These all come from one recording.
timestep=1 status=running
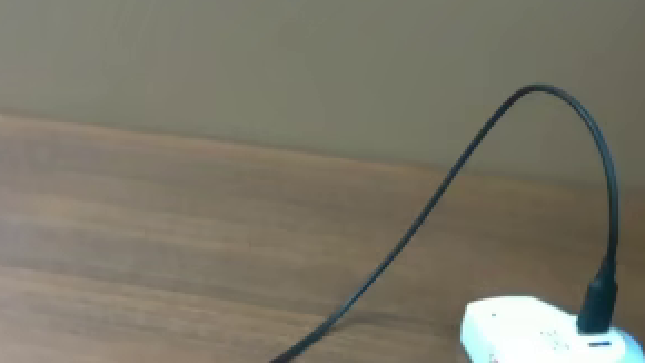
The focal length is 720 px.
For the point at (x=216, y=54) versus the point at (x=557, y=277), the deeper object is the point at (x=216, y=54).
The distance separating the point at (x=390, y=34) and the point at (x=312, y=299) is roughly 249mm.
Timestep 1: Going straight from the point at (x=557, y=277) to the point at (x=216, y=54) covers 335mm.
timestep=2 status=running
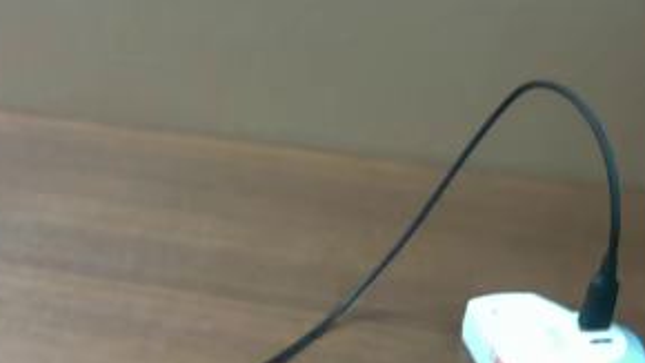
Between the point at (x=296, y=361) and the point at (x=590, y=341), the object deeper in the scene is the point at (x=296, y=361).
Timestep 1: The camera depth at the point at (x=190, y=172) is 591mm.
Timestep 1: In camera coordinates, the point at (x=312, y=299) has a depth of 443mm.
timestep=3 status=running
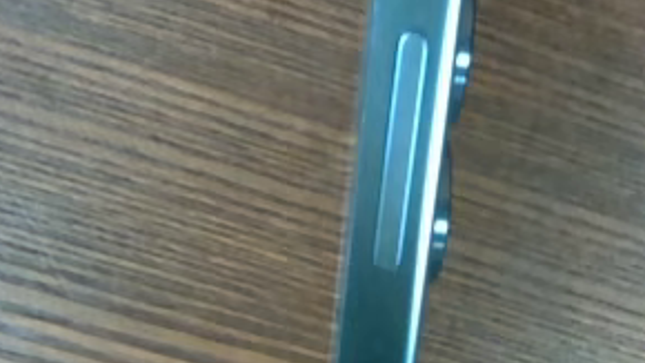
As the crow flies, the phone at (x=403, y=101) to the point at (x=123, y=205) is 85mm.
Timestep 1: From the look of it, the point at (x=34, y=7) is 633mm from the camera.
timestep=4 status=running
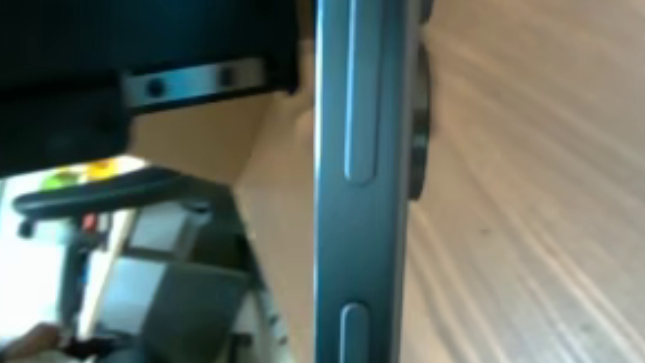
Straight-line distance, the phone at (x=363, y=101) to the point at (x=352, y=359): 24mm.
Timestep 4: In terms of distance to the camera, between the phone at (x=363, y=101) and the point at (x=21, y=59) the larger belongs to the point at (x=21, y=59).
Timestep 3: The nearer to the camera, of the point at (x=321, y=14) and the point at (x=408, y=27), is the point at (x=408, y=27).
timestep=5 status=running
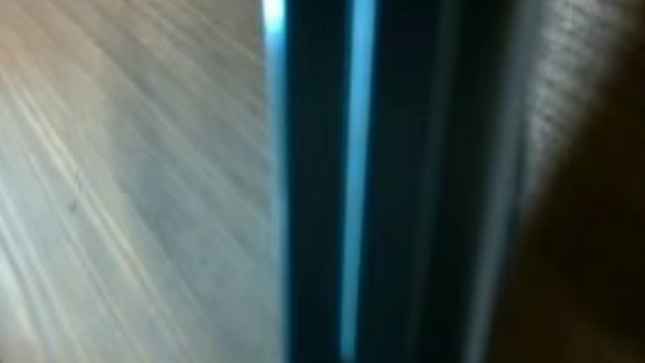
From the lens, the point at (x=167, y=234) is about 211mm away.
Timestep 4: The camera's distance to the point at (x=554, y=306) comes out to 394mm.
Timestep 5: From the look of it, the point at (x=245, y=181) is 172mm from the camera.
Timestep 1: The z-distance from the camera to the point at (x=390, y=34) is 589mm.
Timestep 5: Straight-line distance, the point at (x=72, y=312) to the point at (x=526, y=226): 238mm.
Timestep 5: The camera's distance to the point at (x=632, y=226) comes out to 94mm.
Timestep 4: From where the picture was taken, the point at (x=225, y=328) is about 2896mm away.
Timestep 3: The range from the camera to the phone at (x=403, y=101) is 62mm.
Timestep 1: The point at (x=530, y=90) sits 577mm from the camera.
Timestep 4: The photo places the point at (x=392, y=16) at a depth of 58mm.
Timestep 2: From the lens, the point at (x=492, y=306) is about 396mm away.
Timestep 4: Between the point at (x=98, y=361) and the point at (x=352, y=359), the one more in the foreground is the point at (x=352, y=359).
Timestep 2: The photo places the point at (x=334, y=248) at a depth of 494mm.
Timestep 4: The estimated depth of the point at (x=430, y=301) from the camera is 501mm.
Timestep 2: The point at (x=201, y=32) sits 616mm from the camera.
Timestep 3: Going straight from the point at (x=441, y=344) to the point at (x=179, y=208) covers 56mm.
